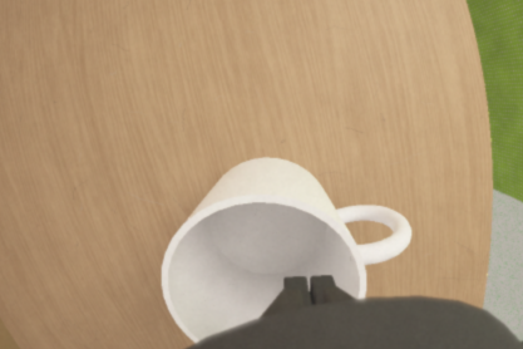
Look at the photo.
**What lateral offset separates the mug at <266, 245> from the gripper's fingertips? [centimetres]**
1.8 centimetres to the left

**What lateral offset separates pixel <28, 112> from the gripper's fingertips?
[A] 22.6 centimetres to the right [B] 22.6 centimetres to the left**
[B] 22.6 centimetres to the left

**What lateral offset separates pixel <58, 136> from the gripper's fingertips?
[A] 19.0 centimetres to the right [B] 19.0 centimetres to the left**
[B] 19.0 centimetres to the left

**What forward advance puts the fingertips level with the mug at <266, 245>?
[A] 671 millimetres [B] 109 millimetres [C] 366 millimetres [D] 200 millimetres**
[B] 109 millimetres

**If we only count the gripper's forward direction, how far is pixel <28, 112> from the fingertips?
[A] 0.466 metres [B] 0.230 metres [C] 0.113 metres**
[C] 0.113 metres

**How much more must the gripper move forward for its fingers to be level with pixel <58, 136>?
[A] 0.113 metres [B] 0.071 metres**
[A] 0.113 metres

